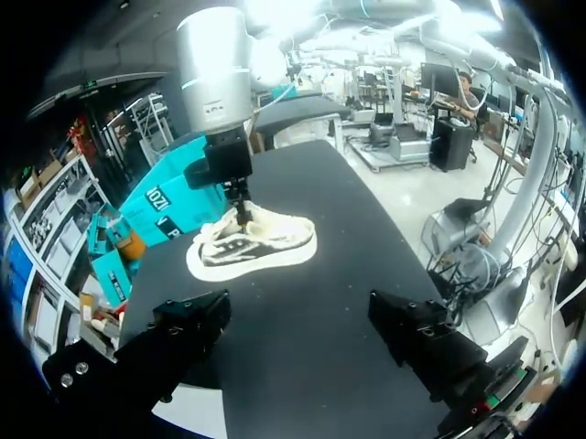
Which is nearer to the camera, would you say: the spot at pixel (146,259) or the spot at pixel (401,123)?
spot at pixel (146,259)
Of the two, the spot at pixel (358,85) and the spot at pixel (366,344), which one is farther back?
spot at pixel (358,85)
how far is it the spot at pixel (314,283) to the spot at pixel (358,85)
In centimeters, please.
365.9
How long would a straight line from the spot at pixel (270,220) to the spot at pixel (401,123) be? In centimeters, please.
195.8
how far away is the spot at pixel (314,283) from the camera in this shot
In centimeters, please.
30.7
What's the distance to the spot at pixel (270,220) from the camera position? In centimeters, please.
34.0
Estimate how far from the lens the spot at pixel (355,253) is. In centimeters, please.
33.3
Checking: how far is the spot at pixel (366,344) from the spot at pixel (355,253)? In centimeters, please.
16.1
